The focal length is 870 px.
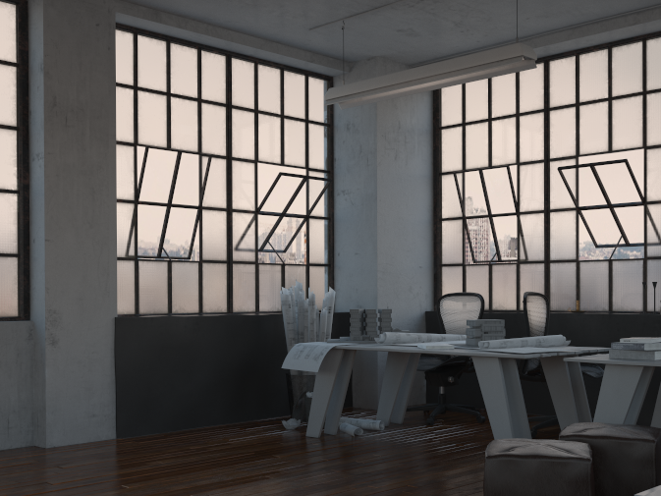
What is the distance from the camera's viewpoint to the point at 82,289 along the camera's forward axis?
20.8 ft

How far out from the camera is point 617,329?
7026mm

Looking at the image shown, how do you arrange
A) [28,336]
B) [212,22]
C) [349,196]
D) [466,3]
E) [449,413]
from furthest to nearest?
[349,196] > [449,413] > [212,22] > [466,3] > [28,336]

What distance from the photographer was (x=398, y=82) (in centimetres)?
650

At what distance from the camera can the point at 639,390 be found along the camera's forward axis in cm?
477

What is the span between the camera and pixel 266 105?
26.1ft

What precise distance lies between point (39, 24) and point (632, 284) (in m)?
4.96

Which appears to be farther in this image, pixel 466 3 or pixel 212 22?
pixel 212 22

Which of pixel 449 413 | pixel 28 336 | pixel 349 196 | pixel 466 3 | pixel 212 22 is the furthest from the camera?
pixel 349 196

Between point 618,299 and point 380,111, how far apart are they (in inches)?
108

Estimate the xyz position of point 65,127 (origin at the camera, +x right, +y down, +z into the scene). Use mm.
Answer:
(-1876, -851, 6305)

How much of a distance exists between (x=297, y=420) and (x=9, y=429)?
2.12 metres

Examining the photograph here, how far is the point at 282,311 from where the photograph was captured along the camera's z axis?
26.1 feet

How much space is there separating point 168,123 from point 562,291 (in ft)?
12.0

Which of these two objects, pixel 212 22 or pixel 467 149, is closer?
pixel 212 22

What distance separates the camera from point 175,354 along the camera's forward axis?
22.4ft

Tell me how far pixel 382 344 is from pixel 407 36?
9.04 feet

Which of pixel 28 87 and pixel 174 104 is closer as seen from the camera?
pixel 28 87

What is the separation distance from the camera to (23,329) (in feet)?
20.3

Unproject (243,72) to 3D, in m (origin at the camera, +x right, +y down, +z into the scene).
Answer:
(-0.76, -1.54, 7.79)

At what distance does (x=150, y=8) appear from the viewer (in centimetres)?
684

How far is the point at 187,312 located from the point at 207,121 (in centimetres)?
163

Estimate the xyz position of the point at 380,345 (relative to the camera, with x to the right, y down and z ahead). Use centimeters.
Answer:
(36, 71, 627)
